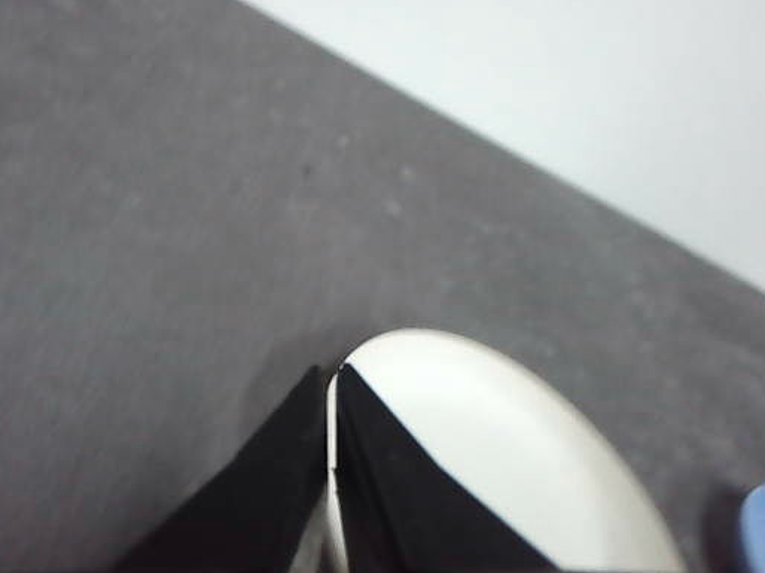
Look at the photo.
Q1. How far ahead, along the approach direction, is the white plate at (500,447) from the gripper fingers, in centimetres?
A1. 19.4 centimetres

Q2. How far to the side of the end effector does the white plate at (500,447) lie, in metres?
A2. right: 0.089 metres

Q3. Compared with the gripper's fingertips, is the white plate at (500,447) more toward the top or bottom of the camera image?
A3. bottom

